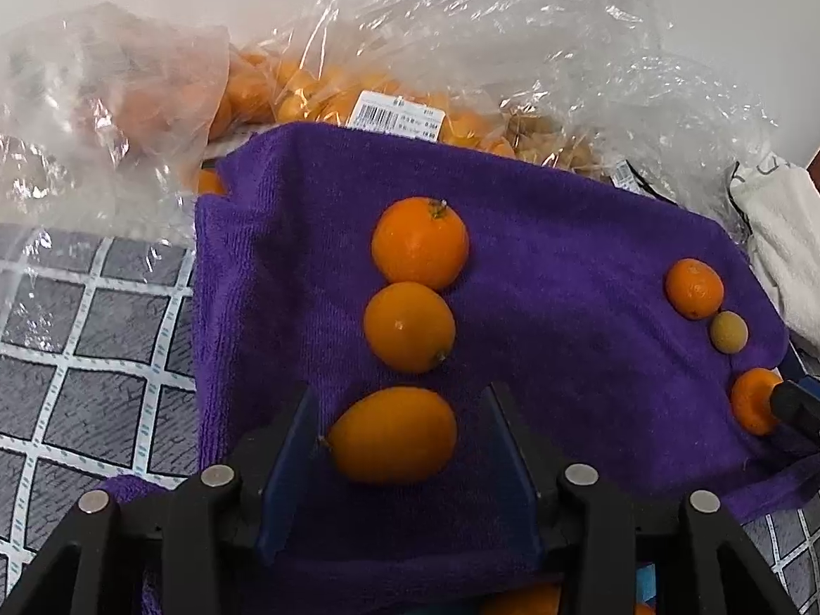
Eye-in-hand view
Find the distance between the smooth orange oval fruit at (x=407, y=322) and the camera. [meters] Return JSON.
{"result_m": 0.150}
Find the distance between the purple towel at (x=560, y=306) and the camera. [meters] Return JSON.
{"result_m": 0.212}
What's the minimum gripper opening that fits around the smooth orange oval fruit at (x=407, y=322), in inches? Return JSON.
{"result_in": 1.3}
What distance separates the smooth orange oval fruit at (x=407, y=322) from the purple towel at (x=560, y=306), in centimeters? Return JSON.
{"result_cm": 10.1}
